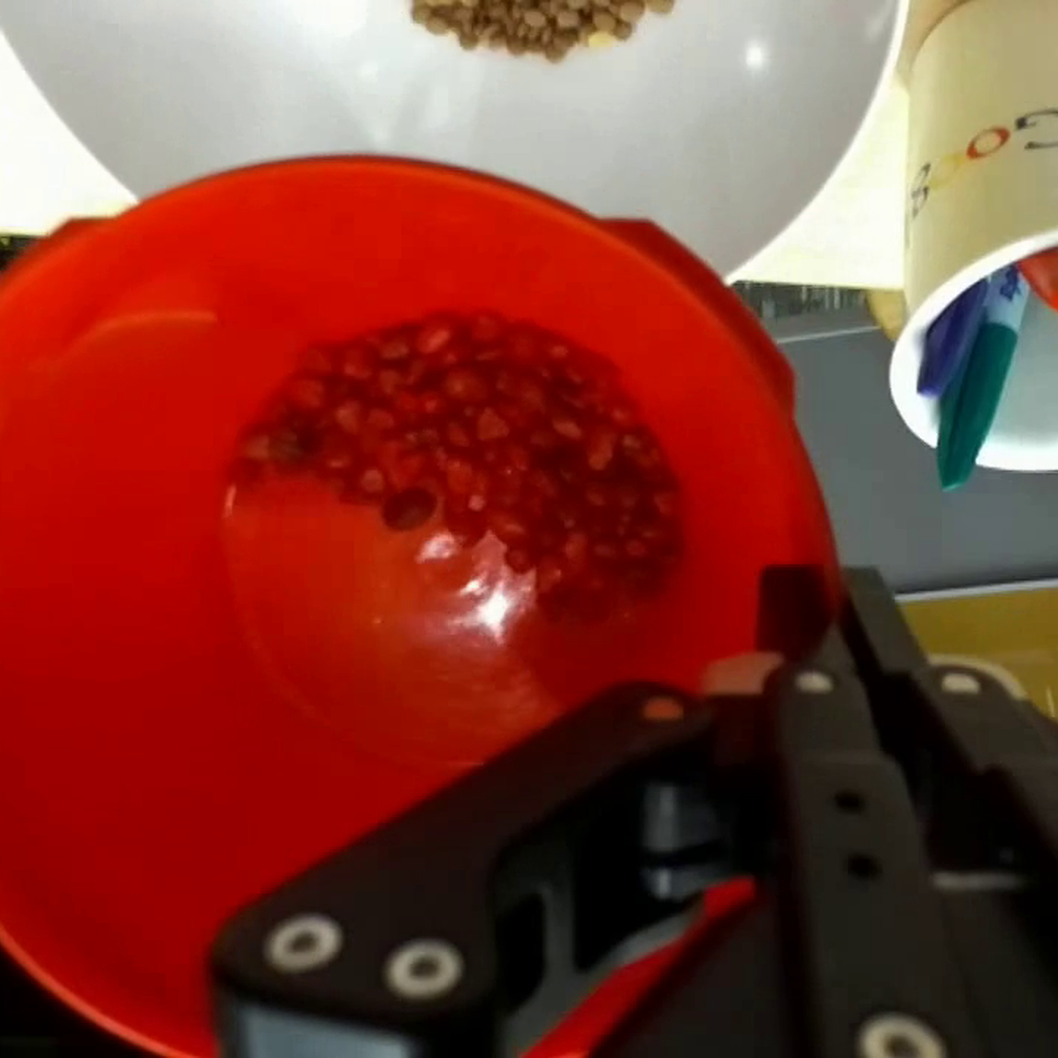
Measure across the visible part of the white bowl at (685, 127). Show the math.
Actual size ≈ 16.5 cm
Edge pixels: (78, 137), (854, 137)
Size in pixels = 854 − 78 = 776 px
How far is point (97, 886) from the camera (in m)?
0.176
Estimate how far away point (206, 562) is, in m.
0.206
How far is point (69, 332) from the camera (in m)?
0.162
